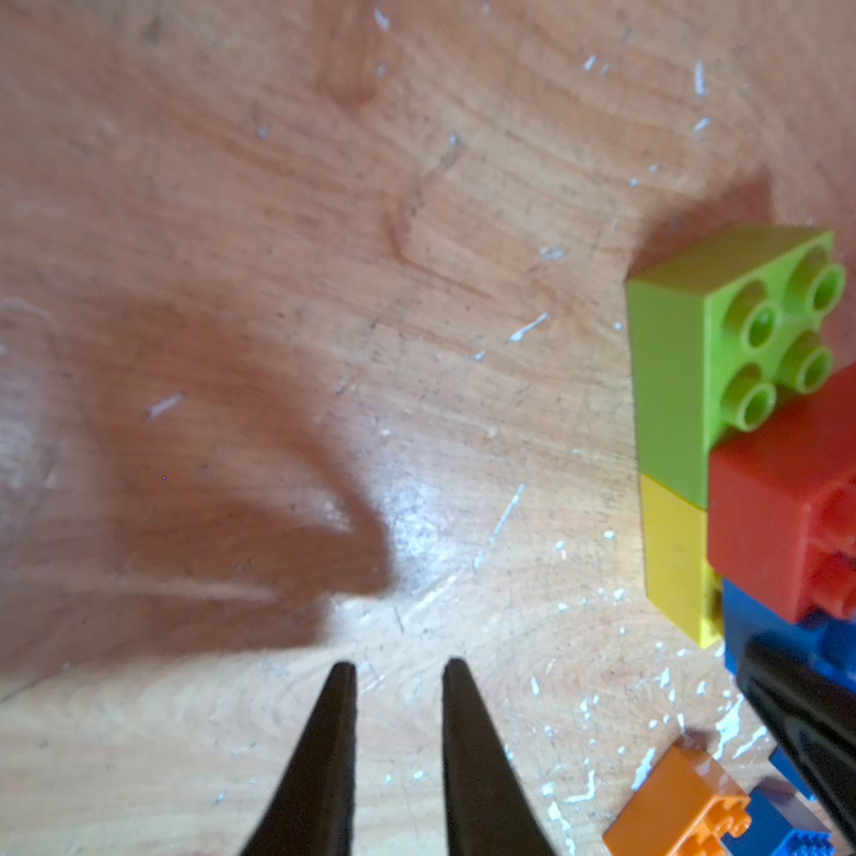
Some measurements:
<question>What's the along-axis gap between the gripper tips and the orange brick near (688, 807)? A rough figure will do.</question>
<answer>The orange brick near (688, 807) lies ahead of the gripper tips, along the gripper axis, by 3 cm.</answer>
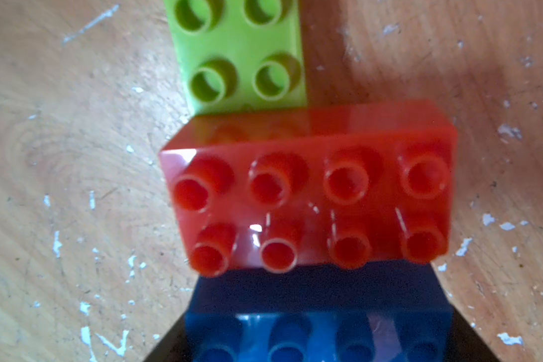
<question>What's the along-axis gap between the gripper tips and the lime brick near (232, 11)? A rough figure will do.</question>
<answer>The lime brick near (232, 11) lies ahead of the gripper tips, along the gripper axis, by 2 cm.</answer>
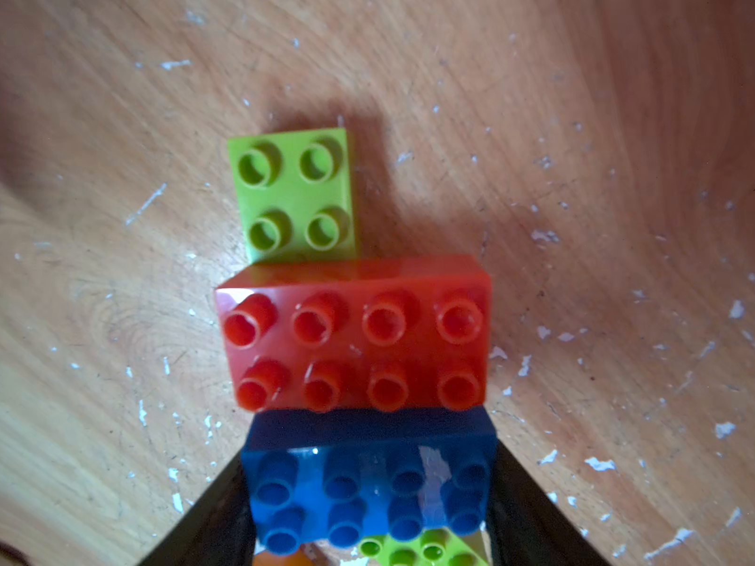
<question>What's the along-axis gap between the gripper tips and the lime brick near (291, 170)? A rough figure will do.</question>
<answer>The lime brick near (291, 170) lies ahead of the gripper tips, along the gripper axis, by 2 cm.</answer>
